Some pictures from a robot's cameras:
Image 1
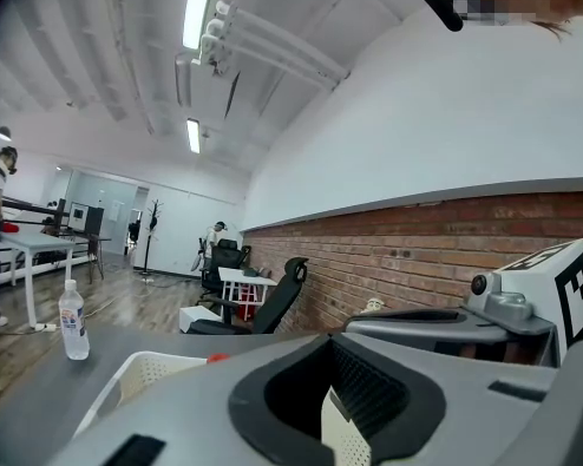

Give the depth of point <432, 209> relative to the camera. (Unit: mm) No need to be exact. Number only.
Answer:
625
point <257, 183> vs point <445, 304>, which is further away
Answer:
point <257, 183>
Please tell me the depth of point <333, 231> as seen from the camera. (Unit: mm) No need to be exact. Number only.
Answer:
1253
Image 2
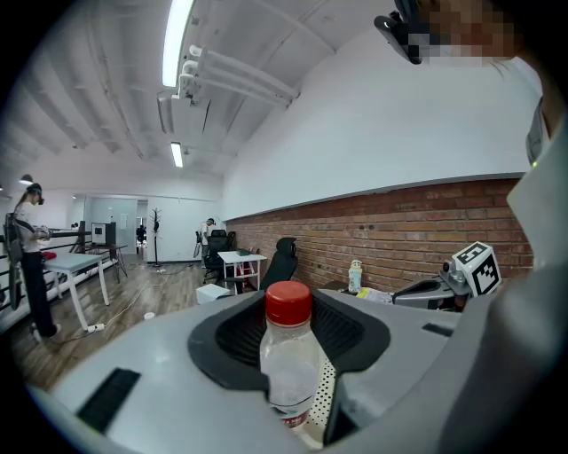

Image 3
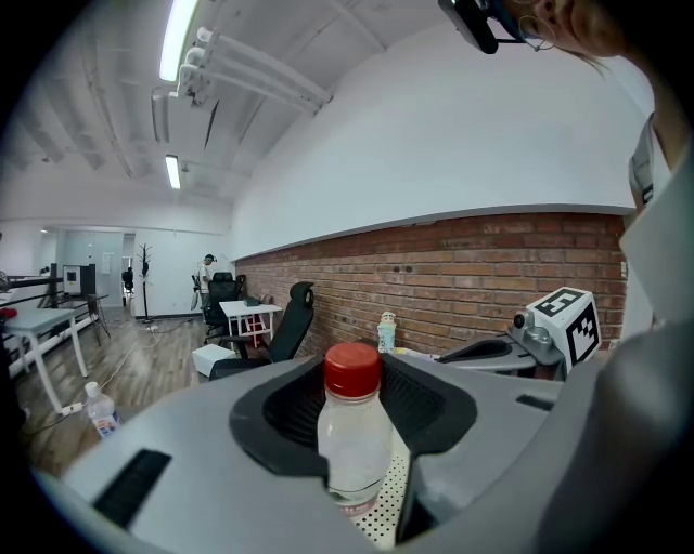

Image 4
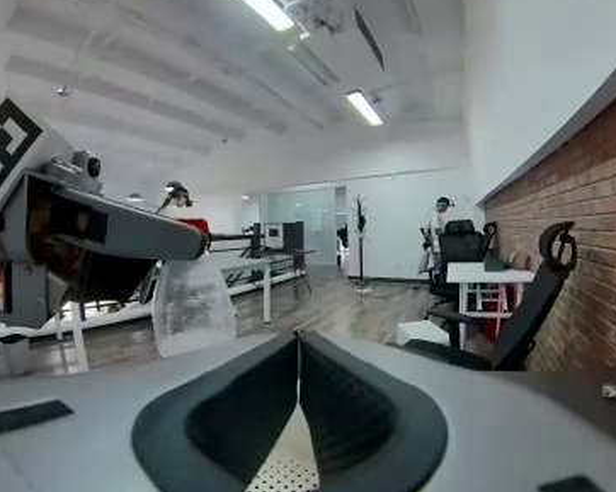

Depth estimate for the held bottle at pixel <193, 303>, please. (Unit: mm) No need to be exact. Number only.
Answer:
195
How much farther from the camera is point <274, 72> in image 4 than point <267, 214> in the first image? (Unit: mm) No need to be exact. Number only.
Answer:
824
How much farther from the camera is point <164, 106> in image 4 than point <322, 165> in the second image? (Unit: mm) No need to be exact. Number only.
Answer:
2964
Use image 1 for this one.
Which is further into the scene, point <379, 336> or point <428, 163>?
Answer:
point <428, 163>
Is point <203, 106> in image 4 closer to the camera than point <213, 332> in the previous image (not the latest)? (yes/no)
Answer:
no
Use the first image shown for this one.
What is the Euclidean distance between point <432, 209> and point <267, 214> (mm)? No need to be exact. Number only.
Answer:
2074
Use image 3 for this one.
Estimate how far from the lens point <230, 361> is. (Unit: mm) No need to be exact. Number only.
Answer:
1038
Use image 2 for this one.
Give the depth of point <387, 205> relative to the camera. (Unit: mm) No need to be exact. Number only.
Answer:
748
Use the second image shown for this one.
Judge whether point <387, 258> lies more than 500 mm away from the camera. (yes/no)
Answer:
yes
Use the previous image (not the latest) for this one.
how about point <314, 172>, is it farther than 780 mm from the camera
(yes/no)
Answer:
yes
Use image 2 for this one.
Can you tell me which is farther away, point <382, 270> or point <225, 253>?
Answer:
point <225, 253>
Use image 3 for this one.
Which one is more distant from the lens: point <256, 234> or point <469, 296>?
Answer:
point <256, 234>
